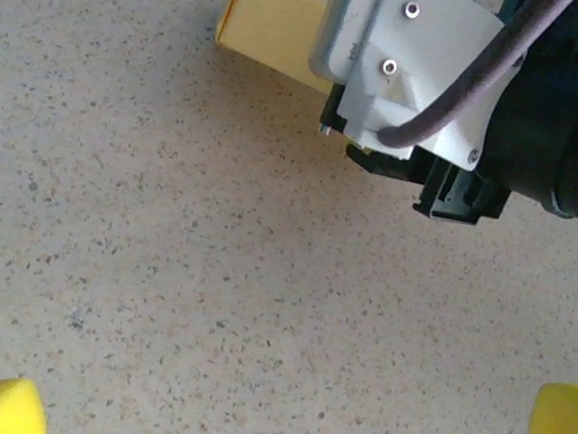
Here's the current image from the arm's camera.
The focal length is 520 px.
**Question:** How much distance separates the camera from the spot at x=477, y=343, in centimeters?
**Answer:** 36.4

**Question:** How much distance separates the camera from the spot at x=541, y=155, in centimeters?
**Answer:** 19.7

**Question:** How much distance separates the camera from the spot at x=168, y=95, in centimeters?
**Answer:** 32.1

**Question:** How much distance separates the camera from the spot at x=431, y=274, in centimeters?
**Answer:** 37.0

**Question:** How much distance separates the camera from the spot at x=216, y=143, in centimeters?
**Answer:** 32.4

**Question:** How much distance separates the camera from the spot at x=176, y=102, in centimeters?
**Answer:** 32.2

